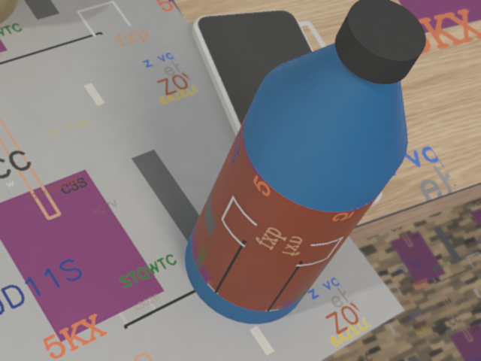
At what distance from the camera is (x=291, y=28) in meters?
0.558

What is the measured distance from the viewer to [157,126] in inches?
19.64

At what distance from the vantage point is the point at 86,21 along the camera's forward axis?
1.729ft

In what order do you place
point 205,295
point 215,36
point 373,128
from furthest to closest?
point 215,36, point 205,295, point 373,128

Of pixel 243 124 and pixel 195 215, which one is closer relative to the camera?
pixel 243 124

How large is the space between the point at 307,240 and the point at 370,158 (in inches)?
2.09

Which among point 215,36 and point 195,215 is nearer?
point 195,215

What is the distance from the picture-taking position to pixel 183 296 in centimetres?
44.5

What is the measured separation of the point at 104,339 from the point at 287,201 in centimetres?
12.1

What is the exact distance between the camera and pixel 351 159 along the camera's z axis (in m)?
0.343

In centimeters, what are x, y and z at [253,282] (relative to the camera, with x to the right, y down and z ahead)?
(0.6, 4.6, 41.4)

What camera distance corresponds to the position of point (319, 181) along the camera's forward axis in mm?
347

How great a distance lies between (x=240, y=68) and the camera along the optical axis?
52.9 centimetres

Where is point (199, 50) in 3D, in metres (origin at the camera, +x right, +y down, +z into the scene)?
(-0.024, -0.077, 0.536)

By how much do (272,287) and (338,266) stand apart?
7.5 cm

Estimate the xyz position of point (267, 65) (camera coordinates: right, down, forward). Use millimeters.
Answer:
(16, -68, 536)

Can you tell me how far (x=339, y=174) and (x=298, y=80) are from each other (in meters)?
0.039

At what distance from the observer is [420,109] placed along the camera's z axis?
0.563m

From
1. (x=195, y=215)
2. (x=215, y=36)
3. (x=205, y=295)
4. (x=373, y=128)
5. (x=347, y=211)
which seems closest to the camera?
(x=373, y=128)

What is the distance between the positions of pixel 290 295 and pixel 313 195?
89 millimetres

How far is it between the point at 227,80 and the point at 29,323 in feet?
0.605

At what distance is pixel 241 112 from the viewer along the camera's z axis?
51.0cm
